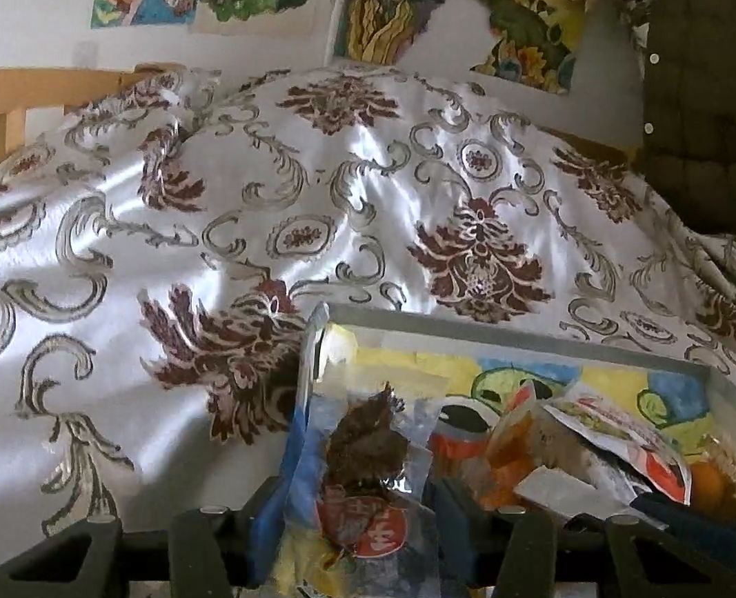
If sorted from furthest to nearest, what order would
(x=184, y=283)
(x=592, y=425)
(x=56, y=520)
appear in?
(x=184, y=283) > (x=592, y=425) > (x=56, y=520)

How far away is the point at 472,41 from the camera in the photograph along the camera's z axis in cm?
101.9

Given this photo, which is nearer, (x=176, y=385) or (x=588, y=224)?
(x=176, y=385)

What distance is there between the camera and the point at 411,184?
58.9 centimetres

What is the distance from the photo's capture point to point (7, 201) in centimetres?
29.6

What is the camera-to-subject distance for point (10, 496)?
13.2 centimetres

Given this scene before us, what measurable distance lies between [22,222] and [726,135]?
95.7 cm

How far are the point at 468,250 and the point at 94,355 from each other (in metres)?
0.413

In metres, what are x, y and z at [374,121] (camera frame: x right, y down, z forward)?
(0.009, -0.230, 0.640)

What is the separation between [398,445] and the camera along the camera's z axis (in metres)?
0.163

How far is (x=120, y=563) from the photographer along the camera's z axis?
75mm

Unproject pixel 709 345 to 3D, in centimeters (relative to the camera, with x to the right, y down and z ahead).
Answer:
(37.7, 3.9, 47.9)

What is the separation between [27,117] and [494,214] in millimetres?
621

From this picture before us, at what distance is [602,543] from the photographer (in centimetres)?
8.3

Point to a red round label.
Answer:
(381, 533)

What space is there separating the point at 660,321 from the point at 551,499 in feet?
1.456

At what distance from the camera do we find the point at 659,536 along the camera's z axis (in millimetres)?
80

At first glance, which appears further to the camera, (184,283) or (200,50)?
(200,50)
